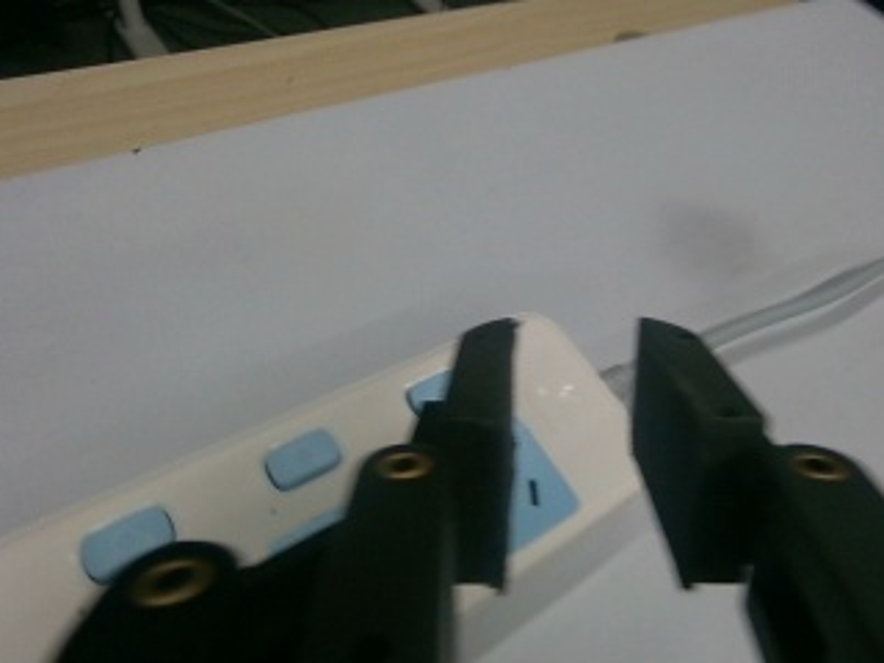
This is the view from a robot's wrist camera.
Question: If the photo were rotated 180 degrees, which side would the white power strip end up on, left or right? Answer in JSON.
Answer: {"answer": "right"}

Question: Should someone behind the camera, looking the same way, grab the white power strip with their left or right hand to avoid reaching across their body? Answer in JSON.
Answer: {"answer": "left"}

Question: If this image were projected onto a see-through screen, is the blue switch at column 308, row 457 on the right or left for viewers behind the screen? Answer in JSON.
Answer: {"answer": "right"}

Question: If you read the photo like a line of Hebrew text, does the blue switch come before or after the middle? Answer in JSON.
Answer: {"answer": "after"}

